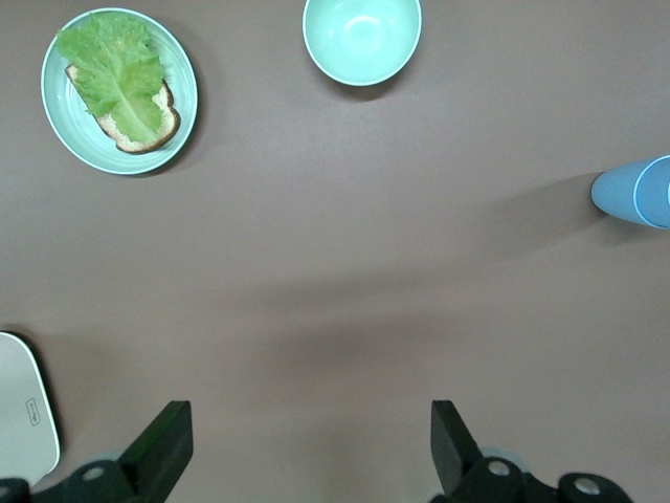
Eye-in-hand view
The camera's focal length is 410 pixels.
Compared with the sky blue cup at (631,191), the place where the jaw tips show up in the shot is lower.
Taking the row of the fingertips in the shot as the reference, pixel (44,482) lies below it.
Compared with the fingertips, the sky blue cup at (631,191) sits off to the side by 0.32 meters right.
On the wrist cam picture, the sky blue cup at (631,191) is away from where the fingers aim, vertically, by 0.11 meters up.
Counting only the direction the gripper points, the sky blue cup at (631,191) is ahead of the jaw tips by 0.28 meters.
